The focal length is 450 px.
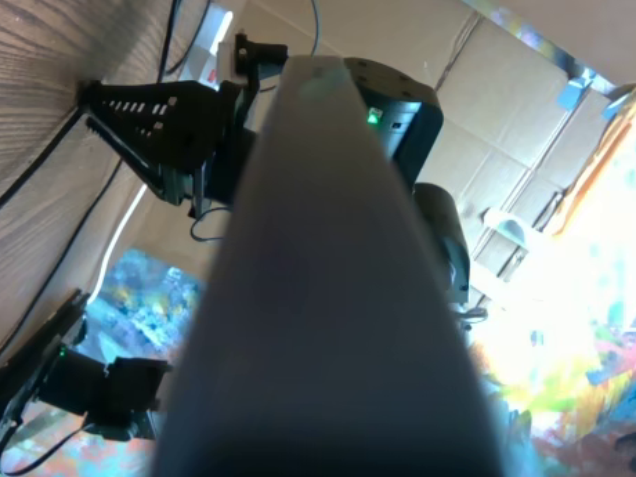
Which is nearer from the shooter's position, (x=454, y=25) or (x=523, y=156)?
(x=454, y=25)

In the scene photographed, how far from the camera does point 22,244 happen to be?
31.4 cm

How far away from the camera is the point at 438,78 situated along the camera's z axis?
1.022 metres

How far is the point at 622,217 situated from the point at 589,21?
0.527 m

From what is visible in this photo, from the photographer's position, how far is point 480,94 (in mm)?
1045

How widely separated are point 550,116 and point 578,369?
720 mm

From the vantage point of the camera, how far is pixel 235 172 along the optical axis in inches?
11.48

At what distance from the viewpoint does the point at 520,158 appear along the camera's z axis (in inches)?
43.43

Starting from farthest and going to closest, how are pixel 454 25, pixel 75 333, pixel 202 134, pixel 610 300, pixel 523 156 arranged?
1. pixel 610 300
2. pixel 523 156
3. pixel 454 25
4. pixel 75 333
5. pixel 202 134

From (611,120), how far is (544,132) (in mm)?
158

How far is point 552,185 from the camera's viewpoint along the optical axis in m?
1.134

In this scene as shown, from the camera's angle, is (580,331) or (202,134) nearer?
(202,134)

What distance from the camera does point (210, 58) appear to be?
1.929 ft

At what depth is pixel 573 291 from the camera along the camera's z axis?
4.036ft

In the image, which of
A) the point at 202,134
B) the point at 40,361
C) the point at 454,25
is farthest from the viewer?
the point at 454,25

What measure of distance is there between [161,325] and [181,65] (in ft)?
2.360

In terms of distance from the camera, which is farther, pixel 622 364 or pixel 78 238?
pixel 622 364

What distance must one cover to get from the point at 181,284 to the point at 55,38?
35.14 inches

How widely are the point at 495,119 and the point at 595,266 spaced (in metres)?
0.482

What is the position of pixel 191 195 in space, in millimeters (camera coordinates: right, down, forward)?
(-86, -29, 298)

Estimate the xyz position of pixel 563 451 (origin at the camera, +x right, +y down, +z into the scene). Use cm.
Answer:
(74.1, 64.7, 141.4)

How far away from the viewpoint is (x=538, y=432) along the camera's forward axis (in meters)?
1.380

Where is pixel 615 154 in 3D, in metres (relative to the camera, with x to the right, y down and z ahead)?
(0.699, -0.199, 1.115)
